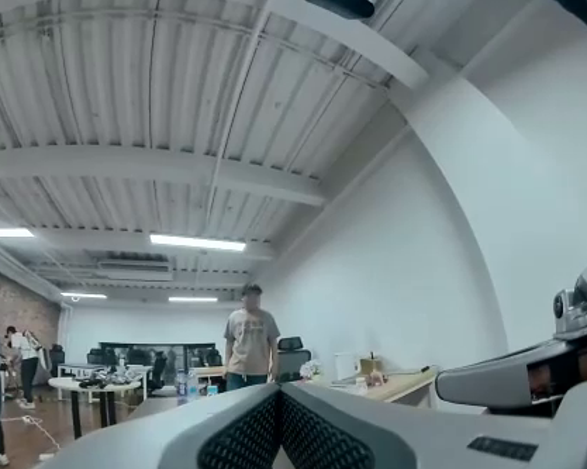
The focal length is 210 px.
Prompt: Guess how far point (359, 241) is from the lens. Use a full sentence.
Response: From the viewpoint of this photo, point (359, 241) is 2.28 metres away.

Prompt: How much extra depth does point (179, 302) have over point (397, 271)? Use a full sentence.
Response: Behind point (397, 271), at a greater camera distance, sits point (179, 302), by 2.77 metres.

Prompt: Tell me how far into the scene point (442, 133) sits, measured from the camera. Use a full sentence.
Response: The distance from the camera to point (442, 133) is 1.31 metres.

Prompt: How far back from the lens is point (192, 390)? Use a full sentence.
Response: In this image, the depth of point (192, 390) is roughly 1.05 metres.

